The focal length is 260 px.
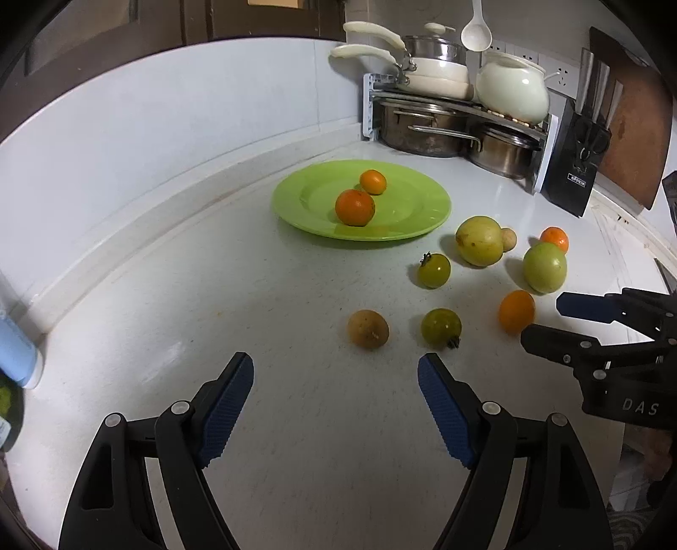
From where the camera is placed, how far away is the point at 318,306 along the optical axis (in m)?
0.205

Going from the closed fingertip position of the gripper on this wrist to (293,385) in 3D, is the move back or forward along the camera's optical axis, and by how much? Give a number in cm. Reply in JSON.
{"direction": "forward", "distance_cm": 2.8}

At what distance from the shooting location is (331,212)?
0.296m

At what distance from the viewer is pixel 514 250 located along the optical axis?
0.251 metres

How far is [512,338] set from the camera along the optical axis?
17.3 cm

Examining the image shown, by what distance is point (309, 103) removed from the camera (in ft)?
1.312

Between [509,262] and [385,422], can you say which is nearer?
[385,422]

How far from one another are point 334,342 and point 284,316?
4.6 cm

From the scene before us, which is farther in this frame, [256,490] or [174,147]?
[174,147]

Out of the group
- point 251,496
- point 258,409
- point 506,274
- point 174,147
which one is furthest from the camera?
point 174,147

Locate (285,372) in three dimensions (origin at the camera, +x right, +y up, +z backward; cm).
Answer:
(-3.3, -5.8, -16.6)

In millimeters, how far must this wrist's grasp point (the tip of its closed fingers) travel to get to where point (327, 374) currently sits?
41

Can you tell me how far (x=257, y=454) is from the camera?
0.413ft

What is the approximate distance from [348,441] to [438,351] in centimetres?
8.9

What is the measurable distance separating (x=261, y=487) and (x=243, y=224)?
274mm

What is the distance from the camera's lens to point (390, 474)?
116 millimetres

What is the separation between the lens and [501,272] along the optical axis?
0.744 feet

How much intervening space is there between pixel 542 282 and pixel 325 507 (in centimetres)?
25.0

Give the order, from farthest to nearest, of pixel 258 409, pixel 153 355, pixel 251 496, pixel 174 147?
pixel 174 147 > pixel 153 355 > pixel 258 409 > pixel 251 496

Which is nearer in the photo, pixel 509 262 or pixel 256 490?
pixel 256 490

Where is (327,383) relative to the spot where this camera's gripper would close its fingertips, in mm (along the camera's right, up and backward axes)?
(-5, -28, -29)

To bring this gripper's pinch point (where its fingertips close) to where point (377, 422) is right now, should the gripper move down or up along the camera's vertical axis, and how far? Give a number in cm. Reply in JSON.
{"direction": "down", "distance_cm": 4.7}

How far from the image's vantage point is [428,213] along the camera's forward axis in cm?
27.6

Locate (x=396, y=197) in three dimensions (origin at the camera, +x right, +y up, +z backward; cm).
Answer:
(8.0, 11.7, -32.1)

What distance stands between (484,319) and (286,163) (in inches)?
15.74

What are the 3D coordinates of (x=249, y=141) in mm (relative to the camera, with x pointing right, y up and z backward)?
(-140, 235, -355)

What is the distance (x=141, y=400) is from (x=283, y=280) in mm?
162
